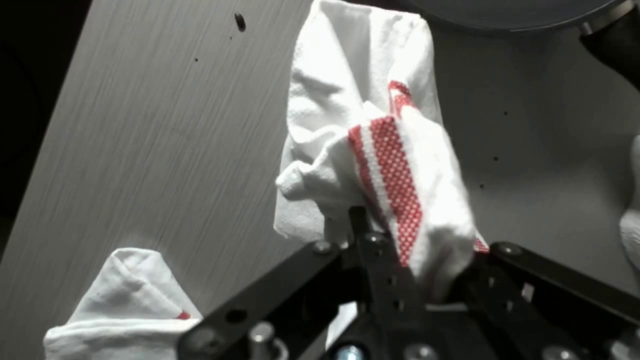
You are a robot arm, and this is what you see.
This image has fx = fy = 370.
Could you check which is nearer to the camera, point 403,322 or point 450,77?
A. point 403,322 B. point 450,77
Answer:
A
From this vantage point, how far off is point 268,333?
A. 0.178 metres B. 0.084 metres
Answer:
B
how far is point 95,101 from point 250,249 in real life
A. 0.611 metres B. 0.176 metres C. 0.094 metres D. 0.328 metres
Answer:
B
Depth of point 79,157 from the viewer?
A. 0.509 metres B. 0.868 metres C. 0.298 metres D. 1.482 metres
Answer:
C
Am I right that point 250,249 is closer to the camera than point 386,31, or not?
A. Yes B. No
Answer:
B
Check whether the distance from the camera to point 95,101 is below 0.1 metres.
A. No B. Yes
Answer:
A
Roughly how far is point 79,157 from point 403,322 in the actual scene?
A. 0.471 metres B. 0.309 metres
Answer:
B
